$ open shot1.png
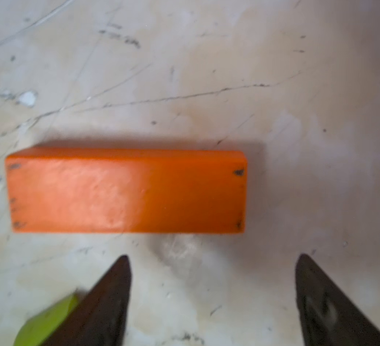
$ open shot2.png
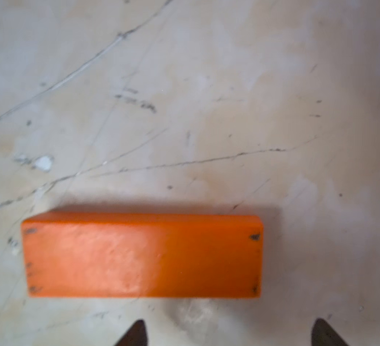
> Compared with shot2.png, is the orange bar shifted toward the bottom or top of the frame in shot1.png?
top
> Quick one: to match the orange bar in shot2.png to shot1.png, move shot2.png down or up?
up
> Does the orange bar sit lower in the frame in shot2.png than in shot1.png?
yes
